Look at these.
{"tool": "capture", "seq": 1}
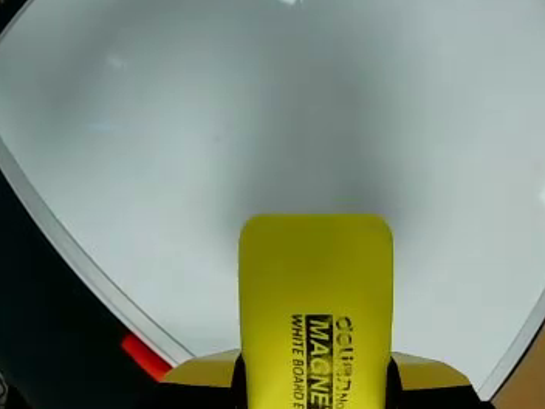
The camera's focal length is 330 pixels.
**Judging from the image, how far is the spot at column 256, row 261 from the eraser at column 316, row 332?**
1.2 inches

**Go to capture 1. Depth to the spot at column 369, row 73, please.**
8.1 inches

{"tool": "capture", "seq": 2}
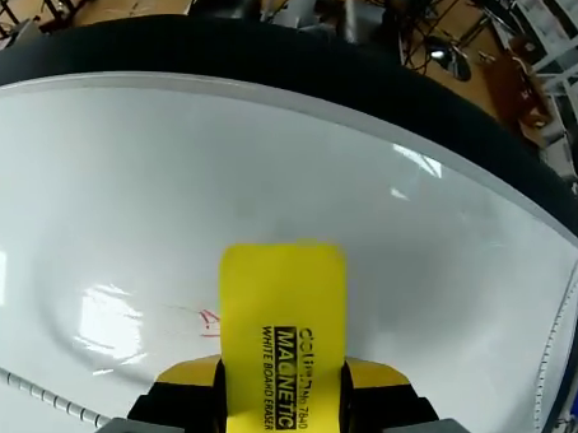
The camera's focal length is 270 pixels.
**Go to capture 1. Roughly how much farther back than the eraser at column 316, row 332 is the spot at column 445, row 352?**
3.4 inches

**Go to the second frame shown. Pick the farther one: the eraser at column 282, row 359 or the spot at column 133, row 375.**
the spot at column 133, row 375

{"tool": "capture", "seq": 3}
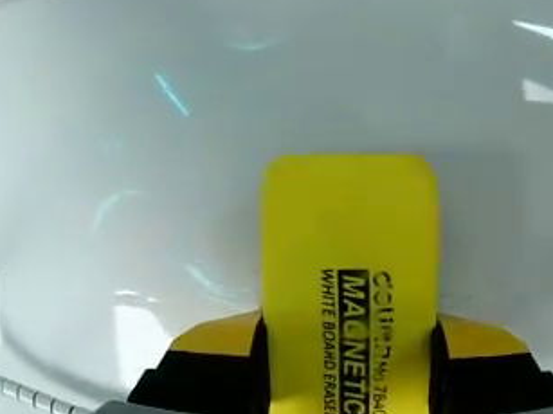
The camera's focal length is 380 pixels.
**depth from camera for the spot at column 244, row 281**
5.2 inches

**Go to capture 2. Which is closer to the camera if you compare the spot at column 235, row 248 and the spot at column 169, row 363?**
the spot at column 235, row 248

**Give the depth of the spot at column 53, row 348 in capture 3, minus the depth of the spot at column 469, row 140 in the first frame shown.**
-2.1 inches

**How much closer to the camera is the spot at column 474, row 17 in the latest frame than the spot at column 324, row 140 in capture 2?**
1.7 inches

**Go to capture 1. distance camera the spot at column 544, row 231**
7.3 inches

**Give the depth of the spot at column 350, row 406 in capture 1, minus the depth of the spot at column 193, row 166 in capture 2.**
-2.6 inches

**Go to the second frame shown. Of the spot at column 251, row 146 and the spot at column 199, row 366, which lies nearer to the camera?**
the spot at column 199, row 366

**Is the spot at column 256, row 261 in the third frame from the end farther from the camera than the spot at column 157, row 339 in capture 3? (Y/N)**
N

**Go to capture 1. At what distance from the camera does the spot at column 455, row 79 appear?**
7.9 inches

